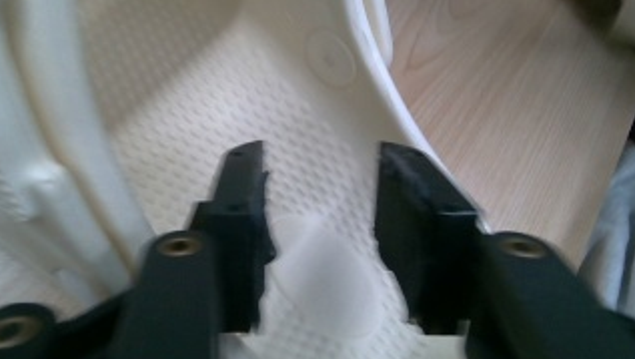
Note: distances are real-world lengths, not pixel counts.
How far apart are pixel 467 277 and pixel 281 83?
0.106 m

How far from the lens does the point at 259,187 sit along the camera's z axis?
0.292ft

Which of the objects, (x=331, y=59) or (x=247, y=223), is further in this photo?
(x=331, y=59)

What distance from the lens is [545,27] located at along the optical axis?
0.838 feet

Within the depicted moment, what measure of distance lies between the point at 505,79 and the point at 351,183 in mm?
113

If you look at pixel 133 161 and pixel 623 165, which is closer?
pixel 133 161

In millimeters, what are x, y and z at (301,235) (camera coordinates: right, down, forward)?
(-6, 20, 155)

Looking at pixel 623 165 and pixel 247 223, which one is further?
pixel 623 165

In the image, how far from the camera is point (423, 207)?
8.5 centimetres

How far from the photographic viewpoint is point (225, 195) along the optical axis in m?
0.080

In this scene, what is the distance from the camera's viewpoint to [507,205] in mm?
208

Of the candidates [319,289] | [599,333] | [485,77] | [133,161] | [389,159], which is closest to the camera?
[599,333]

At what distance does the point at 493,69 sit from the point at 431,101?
0.049m

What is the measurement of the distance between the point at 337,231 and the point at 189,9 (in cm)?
9.8

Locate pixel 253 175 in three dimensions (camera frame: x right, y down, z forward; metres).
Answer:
(-0.013, -0.001, 0.088)

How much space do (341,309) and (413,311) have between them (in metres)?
0.070

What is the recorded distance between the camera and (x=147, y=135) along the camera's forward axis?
0.450ft

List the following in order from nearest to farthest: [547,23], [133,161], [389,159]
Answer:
[389,159] → [133,161] → [547,23]

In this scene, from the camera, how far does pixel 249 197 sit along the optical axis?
0.259 feet

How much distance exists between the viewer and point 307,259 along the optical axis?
15.4 cm

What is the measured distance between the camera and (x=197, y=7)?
0.156 m

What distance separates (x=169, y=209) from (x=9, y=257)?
4.6 centimetres

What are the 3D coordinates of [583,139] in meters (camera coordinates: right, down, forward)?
(0.143, -0.022, 0.247)
